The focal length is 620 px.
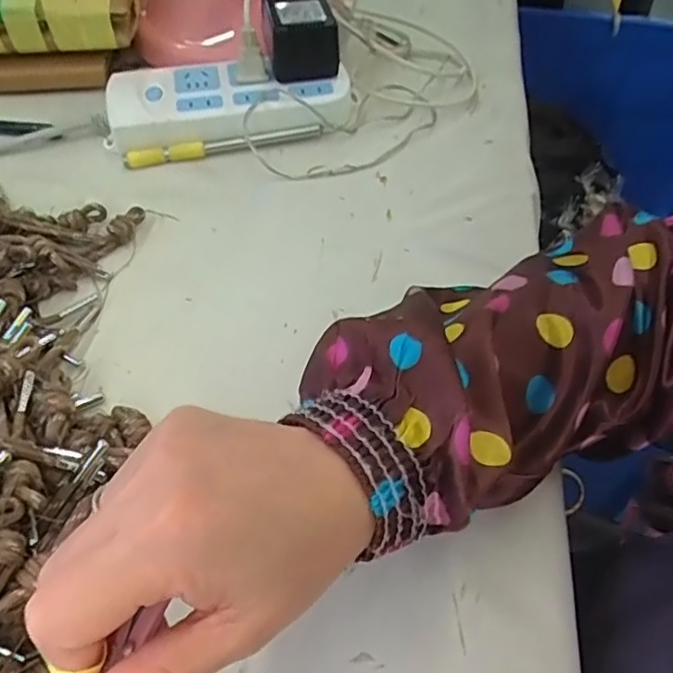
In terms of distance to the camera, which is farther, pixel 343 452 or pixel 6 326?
pixel 6 326

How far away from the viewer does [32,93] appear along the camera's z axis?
511 millimetres

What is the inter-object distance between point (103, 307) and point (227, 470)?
22.9 cm

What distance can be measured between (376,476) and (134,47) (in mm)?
491

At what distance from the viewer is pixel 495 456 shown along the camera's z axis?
0.227 metres

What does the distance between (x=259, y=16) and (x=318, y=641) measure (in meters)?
0.465

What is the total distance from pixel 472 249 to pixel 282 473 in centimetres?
25.6

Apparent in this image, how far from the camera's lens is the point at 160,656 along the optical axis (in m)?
0.177

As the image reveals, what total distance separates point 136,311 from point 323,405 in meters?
0.192

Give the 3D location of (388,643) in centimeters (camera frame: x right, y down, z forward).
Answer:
(2.3, 13.5, 27.2)

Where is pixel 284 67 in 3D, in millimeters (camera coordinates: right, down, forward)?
(-40, -205, 469)

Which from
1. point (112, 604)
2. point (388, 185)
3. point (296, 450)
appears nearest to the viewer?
point (112, 604)

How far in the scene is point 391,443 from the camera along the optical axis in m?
0.219

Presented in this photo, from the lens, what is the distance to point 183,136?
0.461m

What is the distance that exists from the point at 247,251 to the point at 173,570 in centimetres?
27.0

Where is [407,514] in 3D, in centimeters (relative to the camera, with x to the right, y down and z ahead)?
(2.5, 6.3, 21.6)

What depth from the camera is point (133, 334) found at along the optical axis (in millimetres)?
369

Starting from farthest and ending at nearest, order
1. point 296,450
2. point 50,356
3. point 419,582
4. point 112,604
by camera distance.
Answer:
1. point 50,356
2. point 419,582
3. point 296,450
4. point 112,604

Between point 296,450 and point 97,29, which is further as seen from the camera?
point 97,29

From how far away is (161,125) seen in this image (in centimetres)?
45.4

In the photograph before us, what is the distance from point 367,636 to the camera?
27.3 centimetres

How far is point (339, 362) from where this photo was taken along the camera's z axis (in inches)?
10.47

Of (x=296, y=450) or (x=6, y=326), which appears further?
(x=6, y=326)
